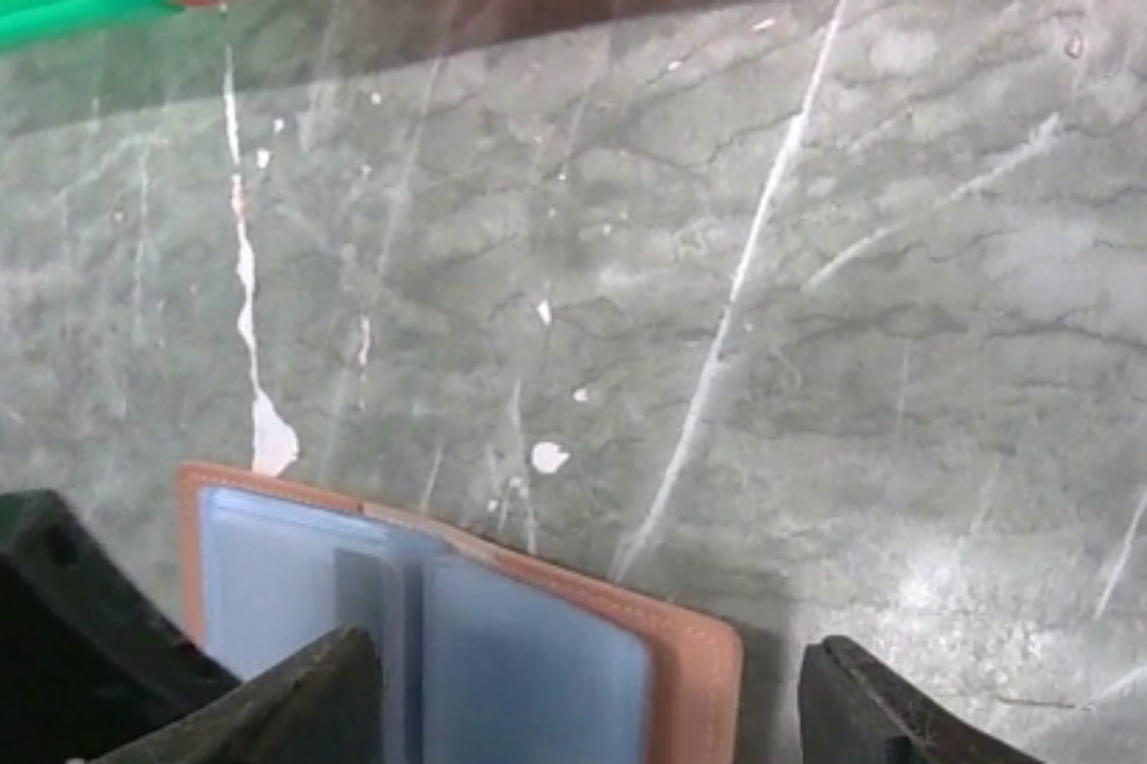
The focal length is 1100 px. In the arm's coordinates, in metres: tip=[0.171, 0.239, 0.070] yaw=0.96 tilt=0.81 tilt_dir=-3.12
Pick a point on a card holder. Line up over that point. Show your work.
Card holder: pixel (527, 650)
Going straight down, the gripper lands at: (790, 546)
Gap right in the image: about -0.047 m
Gap up in the image: about -0.025 m
Image right, in the arm's axes = (cos(yaw), sin(yaw)) = (cos(0.96), sin(0.96)) = (0.574, 0.819)
Image up, in the arm's axes = (-sin(yaw), cos(yaw)) = (-0.819, 0.574)
Move = gap right * image right + gap up * image up = -0.047 * (0.574, 0.819) + (-0.025) * (-0.819, 0.574) = (-0.007, -0.053) m
Goal = tip + move = (0.171, 0.239) + (-0.007, -0.053) = (0.164, 0.186) m
Length of the move = sqrt((-0.007)^2 + (-0.053)^2) = 0.053 m
Already lined up (within 0.02 m)? 0.053 >= 0.02, so no
